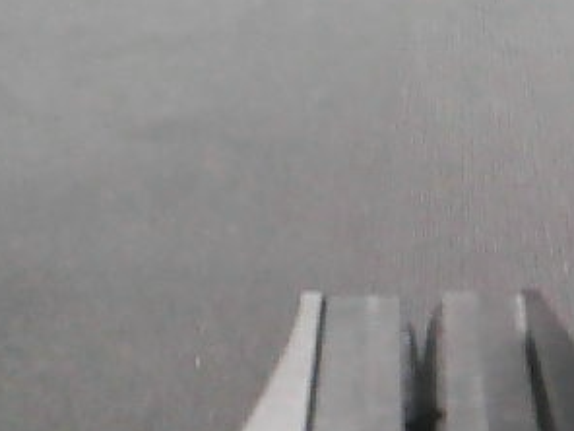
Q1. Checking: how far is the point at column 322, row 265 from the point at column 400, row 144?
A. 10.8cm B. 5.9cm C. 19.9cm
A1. A. 10.8cm

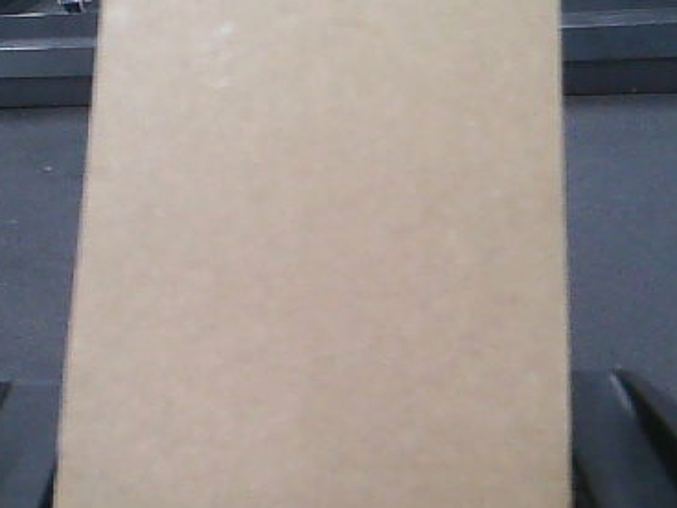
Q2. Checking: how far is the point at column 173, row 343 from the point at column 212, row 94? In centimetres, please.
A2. 2.5cm

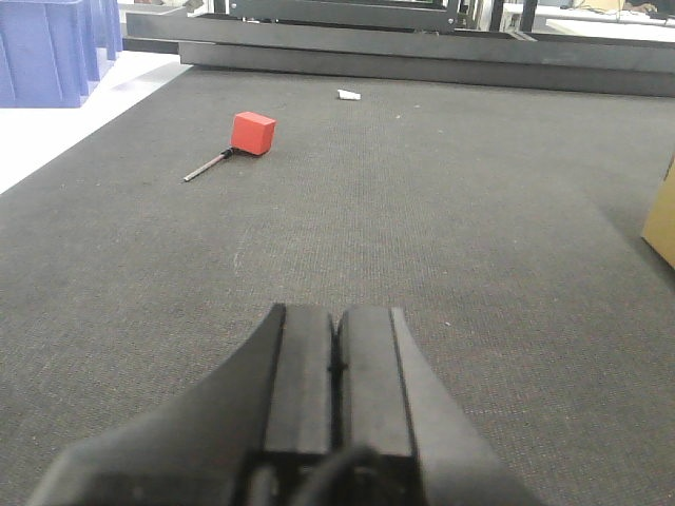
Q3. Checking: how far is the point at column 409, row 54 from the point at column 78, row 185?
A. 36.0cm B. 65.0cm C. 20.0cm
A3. B. 65.0cm

